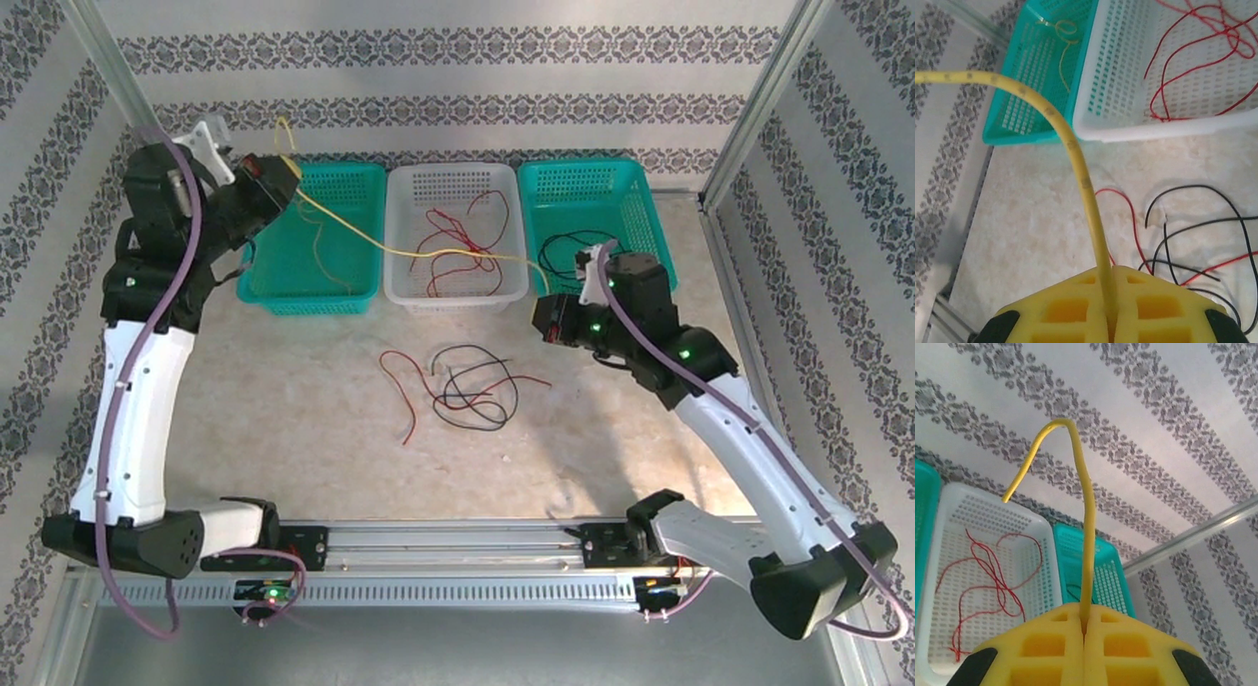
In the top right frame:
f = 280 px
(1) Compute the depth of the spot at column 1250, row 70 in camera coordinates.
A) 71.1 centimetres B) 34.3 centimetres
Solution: B
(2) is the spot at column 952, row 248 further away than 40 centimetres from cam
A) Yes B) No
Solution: A
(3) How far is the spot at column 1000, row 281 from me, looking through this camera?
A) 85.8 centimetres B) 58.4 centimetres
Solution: B
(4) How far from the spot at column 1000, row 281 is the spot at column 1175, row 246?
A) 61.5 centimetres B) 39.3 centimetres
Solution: B
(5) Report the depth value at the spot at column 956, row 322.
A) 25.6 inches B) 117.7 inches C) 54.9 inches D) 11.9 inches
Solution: A
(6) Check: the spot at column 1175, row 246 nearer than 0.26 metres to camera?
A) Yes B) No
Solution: B
